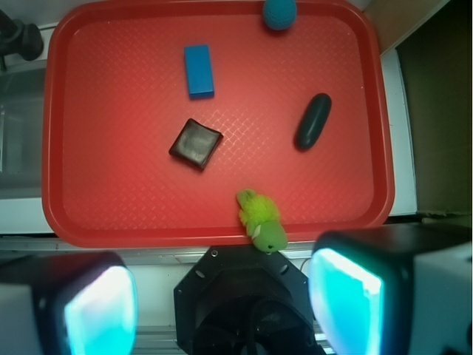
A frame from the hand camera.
Input: Let me know the depth of the red tray.
A: 0.176 m B: 0.290 m C: 0.477 m D: 0.107 m
Output: B
Input: How wide should I open the fingers to get around the green animal?
A: 0.156 m B: 0.080 m C: 0.041 m
Output: C
Input: Can you estimate how long the green animal is?
A: 0.142 m B: 0.073 m
Output: B
Input: What's the depth of the green animal in this frame?
A: 0.484 m B: 0.131 m C: 0.252 m D: 0.069 m
Output: C
Input: Distance from the red tray located at (67, 147) to the green animal located at (263, 222)?
A: 0.159 m B: 0.395 m C: 0.250 m
Output: C
